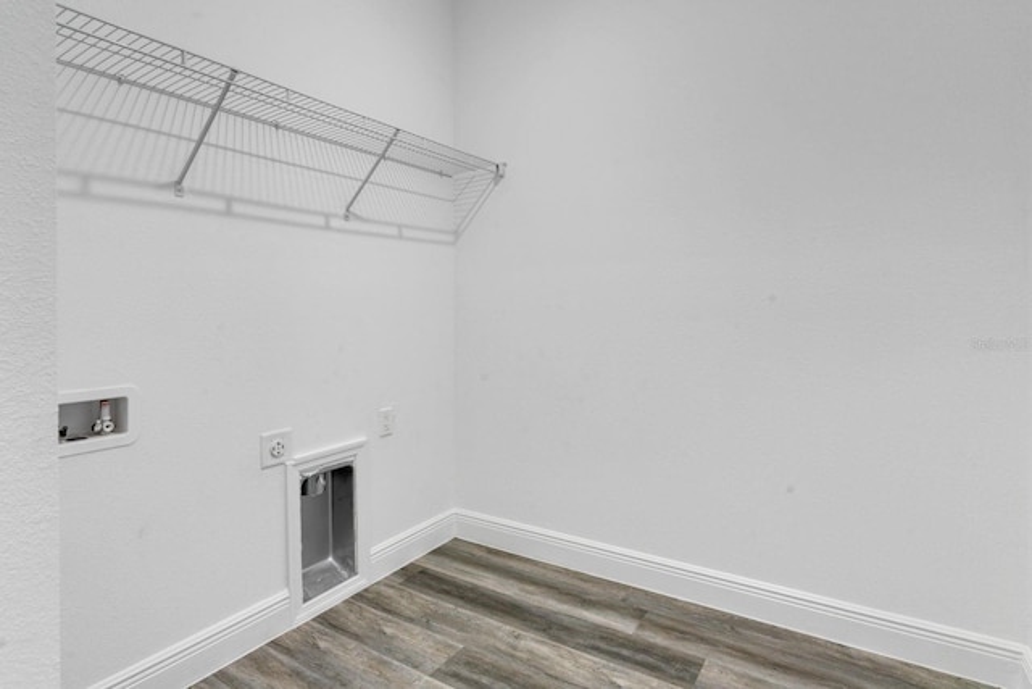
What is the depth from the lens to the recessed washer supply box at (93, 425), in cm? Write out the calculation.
Edges: (57, 422), (138, 422)
Actual span parallel to the image plane ≈ 21.1 cm
Span in the image = 138 − 57 = 81 px
Focal length ≈ 560 px
Depth = focal length × actual span / span in the image = 560 × 21.1 / 81 = 145.9 cm
